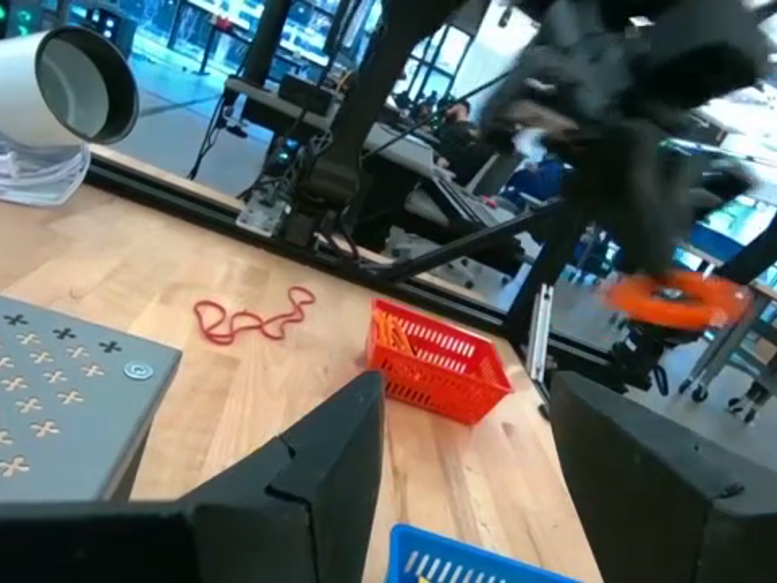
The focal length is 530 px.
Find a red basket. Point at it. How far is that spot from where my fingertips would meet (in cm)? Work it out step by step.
Where the fingertips would meet: pixel (470, 389), depth ≈ 11.0 cm
Red basket: pixel (447, 379), depth ≈ 51.1 cm
Forward = object depth − fingertip depth = 51.1 − 11.0 = 40.1 cm
Right of the fingertips ≈ 1.5 cm
Down from the fingertips ≈ 6.1 cm
Straight-line distance = √(forward² + right² + down²) = √(40.1² + 1.5² + 6.1²) = 40.6 cm
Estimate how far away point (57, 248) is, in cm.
50.0
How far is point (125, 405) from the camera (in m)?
0.17
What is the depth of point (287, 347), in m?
0.52
